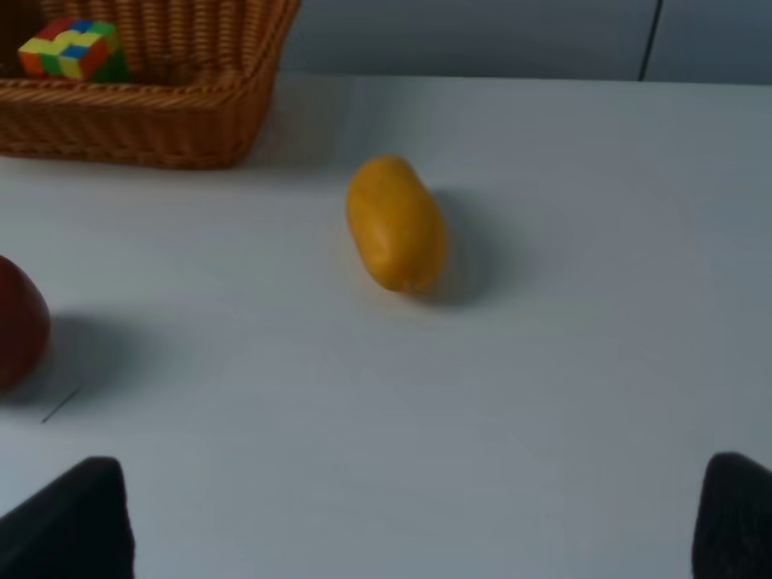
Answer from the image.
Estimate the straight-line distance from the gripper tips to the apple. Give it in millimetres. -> The gap between the jaw tips and the apple is about 375 millimeters.
